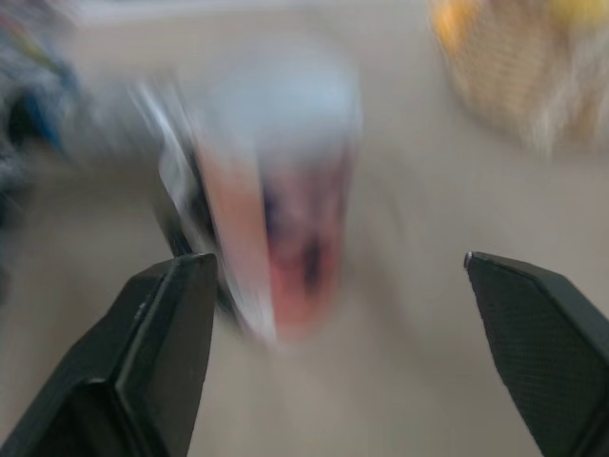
What's the range from the camera to the spot at (x=298, y=248)? Answer: 17 cm
which of the spot at (x=540, y=426) and the tube at pixel (x=285, y=247) does the camera see from farther away Answer: The tube at pixel (x=285, y=247)
What is the distance between the camera and the spot at (x=485, y=62)? Answer: 38 cm
How much distance lies between the spot at (x=485, y=62) and the tube at pixel (x=285, y=247), point to point? Answer: 33 cm
What distance separates the spot at (x=511, y=310) from the camera? Answer: 8 cm
